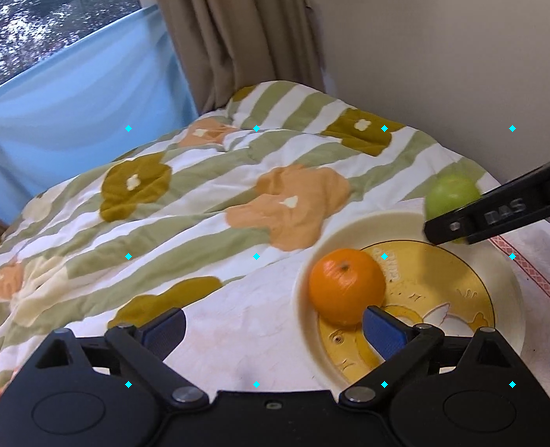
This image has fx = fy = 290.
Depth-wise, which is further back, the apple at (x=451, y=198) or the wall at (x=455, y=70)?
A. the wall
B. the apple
A
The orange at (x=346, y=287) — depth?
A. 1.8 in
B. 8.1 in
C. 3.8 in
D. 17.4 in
B
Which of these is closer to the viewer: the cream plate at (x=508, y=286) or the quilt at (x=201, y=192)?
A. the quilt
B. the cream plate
B
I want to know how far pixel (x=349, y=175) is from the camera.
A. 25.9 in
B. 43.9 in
A
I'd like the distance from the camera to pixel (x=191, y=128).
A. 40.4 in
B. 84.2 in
A
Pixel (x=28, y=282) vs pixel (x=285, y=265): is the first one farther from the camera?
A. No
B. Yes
B
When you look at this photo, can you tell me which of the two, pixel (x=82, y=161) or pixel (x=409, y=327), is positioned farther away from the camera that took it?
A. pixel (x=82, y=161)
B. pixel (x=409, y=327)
A
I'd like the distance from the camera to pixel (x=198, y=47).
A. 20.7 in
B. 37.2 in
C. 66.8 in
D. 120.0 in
B
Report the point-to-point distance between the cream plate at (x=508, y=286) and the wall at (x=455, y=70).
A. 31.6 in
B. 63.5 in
A
